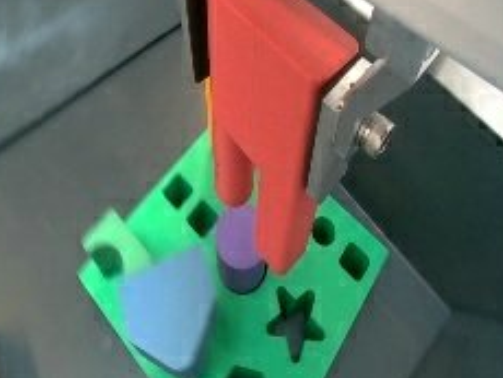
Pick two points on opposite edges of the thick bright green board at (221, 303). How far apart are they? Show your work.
Actual size ≈ 24.0 cm
Edges: (88, 233), (332, 361)
Size in the image = √((332 - 88)² + (361 - 233)²) = 276 px
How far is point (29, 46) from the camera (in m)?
0.464
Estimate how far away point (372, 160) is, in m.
0.410
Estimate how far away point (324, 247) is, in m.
0.361
